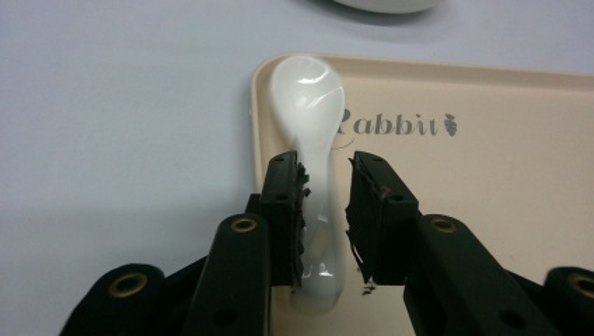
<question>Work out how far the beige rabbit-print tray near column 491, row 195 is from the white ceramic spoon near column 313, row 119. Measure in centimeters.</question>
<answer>10.5 centimetres</answer>
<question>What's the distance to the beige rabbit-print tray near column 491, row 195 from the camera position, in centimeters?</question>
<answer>16.4 centimetres</answer>
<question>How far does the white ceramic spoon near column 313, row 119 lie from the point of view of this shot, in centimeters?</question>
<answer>16.7 centimetres</answer>
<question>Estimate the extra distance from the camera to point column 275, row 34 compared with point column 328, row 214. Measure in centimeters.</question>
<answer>10.2 centimetres</answer>
